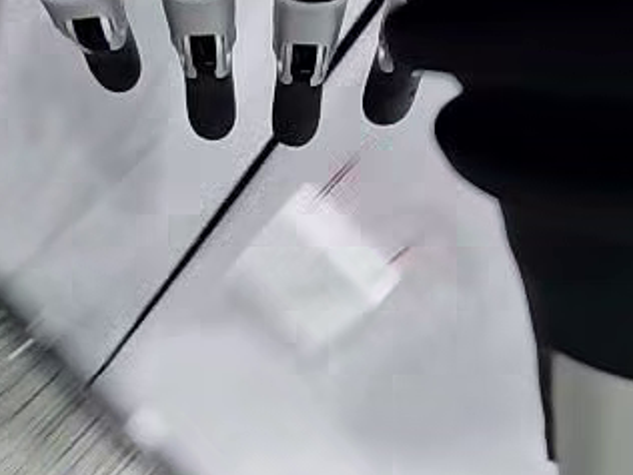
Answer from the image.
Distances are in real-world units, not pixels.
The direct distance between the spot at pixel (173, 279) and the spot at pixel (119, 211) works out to fifty-seven millimetres.
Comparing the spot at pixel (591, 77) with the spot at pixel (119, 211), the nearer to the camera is the spot at pixel (591, 77).
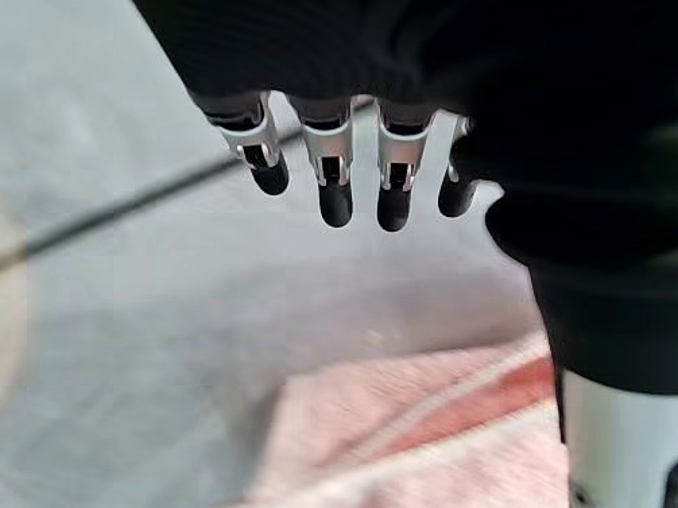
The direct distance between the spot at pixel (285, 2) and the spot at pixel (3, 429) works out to four hundred one millimetres.
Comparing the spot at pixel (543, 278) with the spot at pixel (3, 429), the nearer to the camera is the spot at pixel (543, 278).
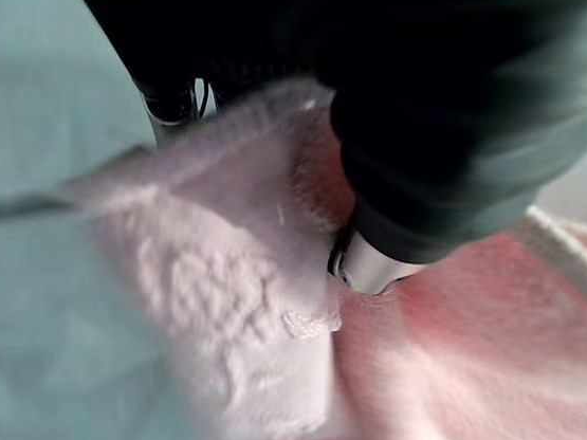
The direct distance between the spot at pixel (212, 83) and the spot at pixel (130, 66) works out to twenty-five millimetres.
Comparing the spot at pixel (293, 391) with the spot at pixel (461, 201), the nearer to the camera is the spot at pixel (461, 201).
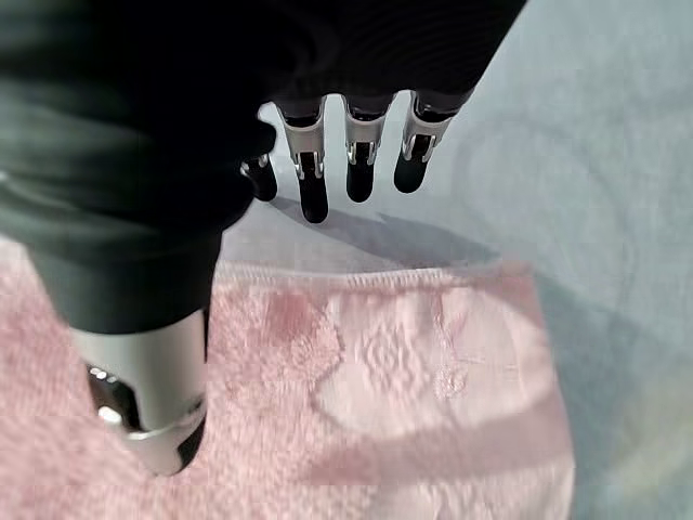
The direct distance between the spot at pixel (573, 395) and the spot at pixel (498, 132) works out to two hundred twenty-five millimetres.
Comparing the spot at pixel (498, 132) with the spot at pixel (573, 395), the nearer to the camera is the spot at pixel (498, 132).
